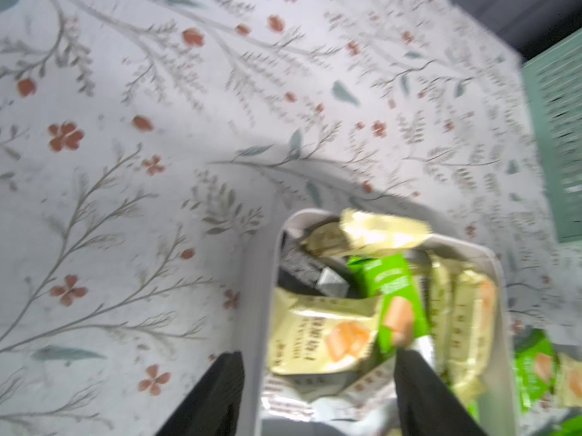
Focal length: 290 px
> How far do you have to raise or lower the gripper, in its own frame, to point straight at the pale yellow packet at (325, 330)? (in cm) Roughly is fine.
down 5cm
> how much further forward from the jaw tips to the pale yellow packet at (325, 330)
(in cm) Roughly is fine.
~6cm
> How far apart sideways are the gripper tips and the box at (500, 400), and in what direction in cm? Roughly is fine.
right 13cm
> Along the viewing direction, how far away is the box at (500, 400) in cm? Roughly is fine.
~20cm
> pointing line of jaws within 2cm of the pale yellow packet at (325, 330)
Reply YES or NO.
NO
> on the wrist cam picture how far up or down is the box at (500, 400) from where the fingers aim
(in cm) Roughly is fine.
down 12cm
